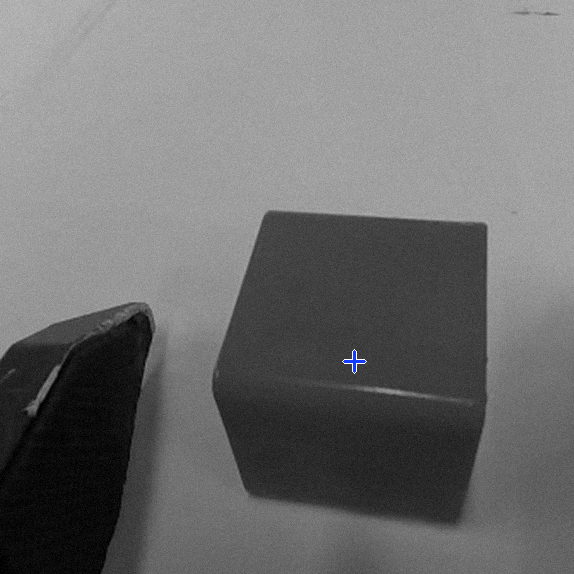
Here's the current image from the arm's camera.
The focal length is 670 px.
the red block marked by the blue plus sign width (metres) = 0.03
